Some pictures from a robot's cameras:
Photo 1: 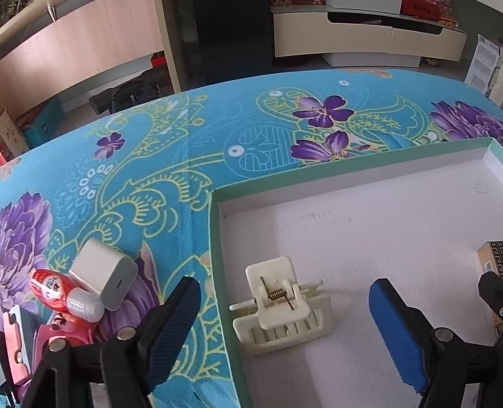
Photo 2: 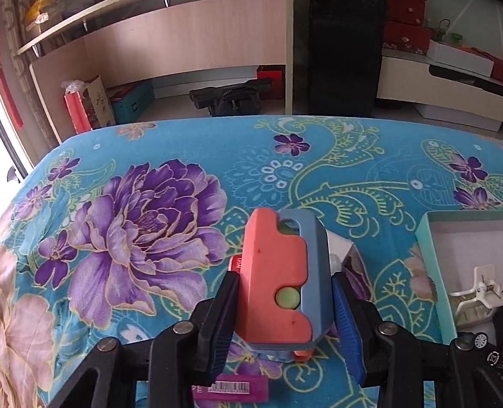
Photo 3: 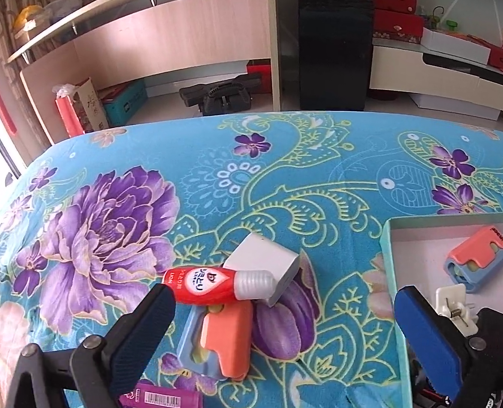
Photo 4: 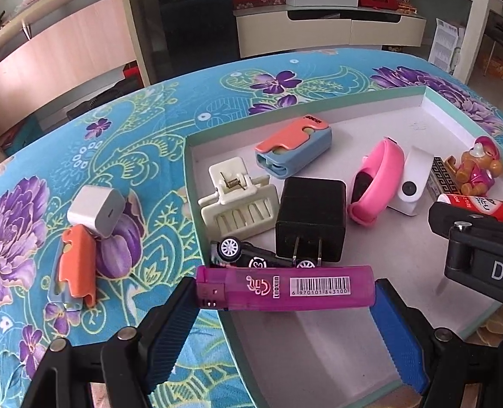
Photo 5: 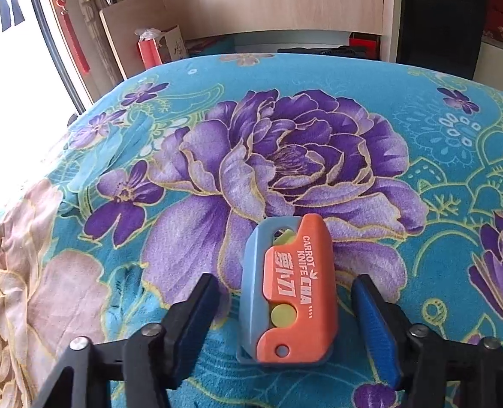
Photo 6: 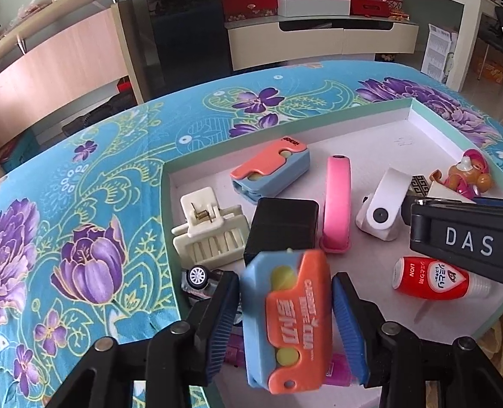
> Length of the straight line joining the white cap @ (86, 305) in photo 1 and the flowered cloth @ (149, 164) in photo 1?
It's about 15.0 centimeters.
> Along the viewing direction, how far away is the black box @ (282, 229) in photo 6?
Maybe 15.5 centimeters.
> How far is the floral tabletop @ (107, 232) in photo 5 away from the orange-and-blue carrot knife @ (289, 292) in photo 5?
It comes to 13.2 centimeters.
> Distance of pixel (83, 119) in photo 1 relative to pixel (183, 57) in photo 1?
They're about 68.7 centimeters apart.
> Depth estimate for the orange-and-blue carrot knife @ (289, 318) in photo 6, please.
Its depth is about 10.0 centimeters.
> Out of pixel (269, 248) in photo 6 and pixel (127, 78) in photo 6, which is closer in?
Going with pixel (269, 248) in photo 6.
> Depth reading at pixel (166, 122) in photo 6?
Pixel (166, 122) in photo 6 sits about 31.4 centimeters away.
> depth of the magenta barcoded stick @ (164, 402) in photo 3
Maybe 12.8 centimeters.
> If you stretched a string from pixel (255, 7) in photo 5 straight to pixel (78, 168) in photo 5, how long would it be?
That's roughly 129.2 centimeters.
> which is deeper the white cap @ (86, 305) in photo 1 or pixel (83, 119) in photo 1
Pixel (83, 119) in photo 1.
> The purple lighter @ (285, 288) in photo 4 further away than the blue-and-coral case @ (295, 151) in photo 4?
nope
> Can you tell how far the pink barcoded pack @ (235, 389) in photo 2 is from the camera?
Close to 13.6 centimeters.
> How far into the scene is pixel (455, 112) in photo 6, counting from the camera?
27.7 centimeters.
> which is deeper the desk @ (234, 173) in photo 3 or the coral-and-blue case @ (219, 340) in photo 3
The desk is the farther one.
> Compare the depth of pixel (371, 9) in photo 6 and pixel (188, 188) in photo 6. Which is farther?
Pixel (371, 9) in photo 6 sits farther back.
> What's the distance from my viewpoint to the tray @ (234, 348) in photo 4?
11.9 centimeters or so.
